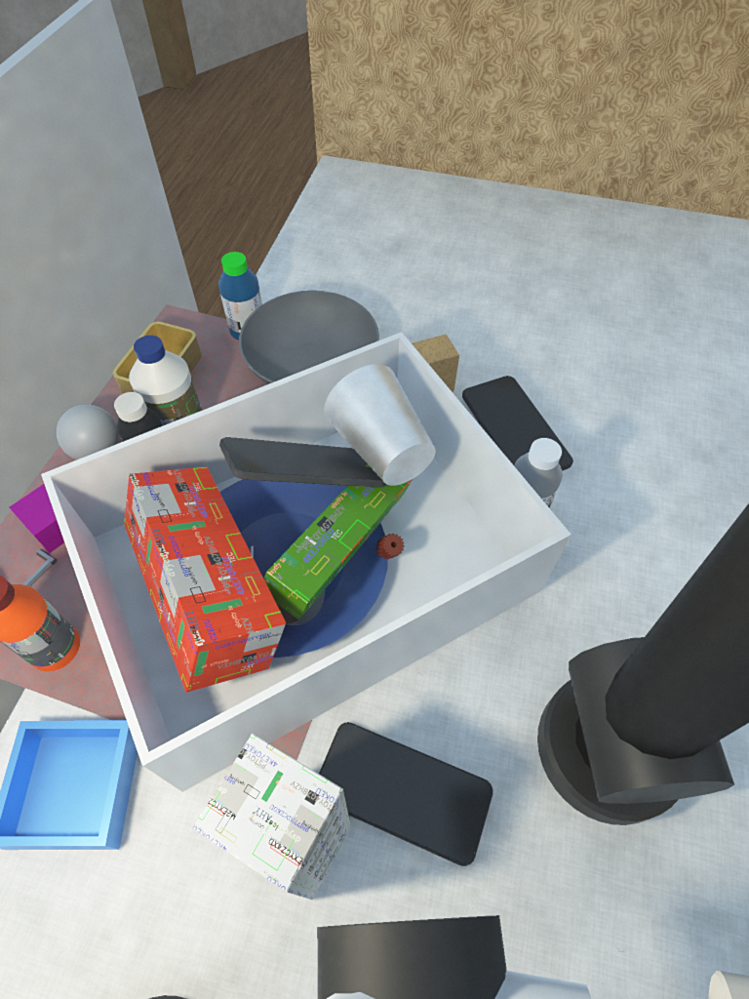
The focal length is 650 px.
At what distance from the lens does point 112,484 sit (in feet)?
2.181

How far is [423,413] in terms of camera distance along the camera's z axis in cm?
74.7

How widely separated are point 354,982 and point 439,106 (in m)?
1.125

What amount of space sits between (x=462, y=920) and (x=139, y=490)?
1.531 ft

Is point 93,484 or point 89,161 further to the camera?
point 89,161

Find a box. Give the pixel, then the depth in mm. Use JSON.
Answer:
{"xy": [277, 818], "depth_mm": 388}

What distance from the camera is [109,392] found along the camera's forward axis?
0.832 m

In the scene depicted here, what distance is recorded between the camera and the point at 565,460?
769mm

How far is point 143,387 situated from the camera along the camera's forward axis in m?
0.700

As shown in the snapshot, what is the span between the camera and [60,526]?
58.4 cm

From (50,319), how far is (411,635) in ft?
2.825

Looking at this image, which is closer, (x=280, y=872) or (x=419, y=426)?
(x=280, y=872)

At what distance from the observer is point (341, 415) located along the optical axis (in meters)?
0.649

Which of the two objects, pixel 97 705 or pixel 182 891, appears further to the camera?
pixel 97 705

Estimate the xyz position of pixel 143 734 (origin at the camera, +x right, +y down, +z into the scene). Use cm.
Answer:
(-17.6, 17.9, 49.2)

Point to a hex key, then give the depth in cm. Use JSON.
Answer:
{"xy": [43, 568], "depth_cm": 68.7}

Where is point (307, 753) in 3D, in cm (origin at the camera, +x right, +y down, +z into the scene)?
(-6.2, 23.4, 59.5)

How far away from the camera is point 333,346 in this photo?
2.866 ft

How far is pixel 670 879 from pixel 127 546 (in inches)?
23.89
